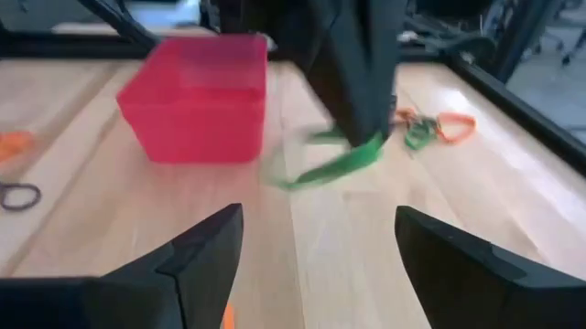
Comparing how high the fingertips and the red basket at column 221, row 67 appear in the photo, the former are lower.
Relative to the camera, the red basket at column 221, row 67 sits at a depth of 0.397 metres.
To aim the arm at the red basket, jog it 0.111 metres to the left and 0.041 metres up.
